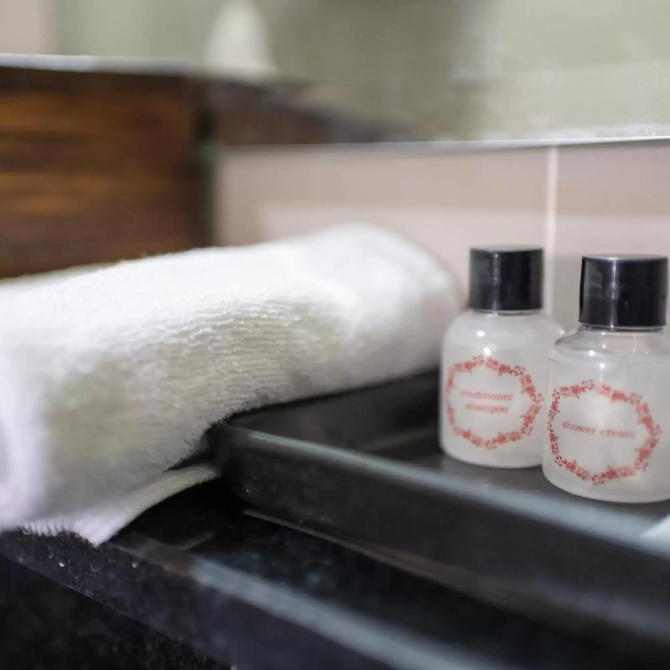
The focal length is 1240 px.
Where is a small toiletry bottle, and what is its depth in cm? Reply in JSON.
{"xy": [620, 388], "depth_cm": 34.5}
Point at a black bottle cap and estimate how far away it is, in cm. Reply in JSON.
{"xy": [623, 290], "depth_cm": 34.7}
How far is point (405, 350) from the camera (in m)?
0.420
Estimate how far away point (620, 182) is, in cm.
40.6
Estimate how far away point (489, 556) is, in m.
0.316
